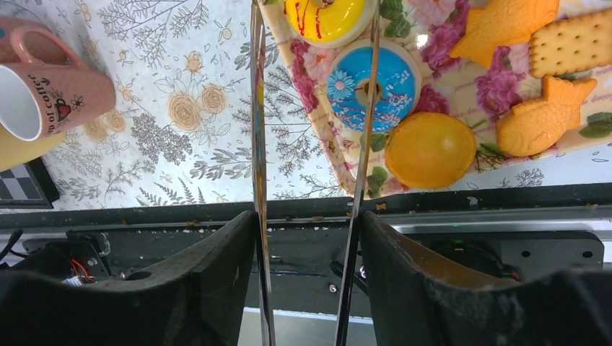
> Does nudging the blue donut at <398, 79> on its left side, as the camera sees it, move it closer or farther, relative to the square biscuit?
closer
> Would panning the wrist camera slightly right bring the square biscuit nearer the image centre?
yes
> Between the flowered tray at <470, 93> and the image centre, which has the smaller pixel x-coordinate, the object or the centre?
the centre
